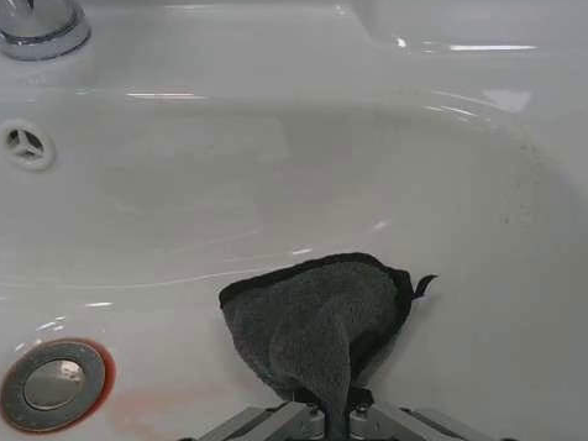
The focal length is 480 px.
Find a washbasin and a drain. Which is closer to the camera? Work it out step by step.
Washbasin: pixel (256, 147), depth: about 24.5 cm
Drain: pixel (56, 384), depth: about 27.8 cm
Depths: 24.5 < 27.8
Answer: washbasin
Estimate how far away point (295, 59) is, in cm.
25.8
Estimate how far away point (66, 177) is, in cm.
26.0
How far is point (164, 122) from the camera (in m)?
0.24
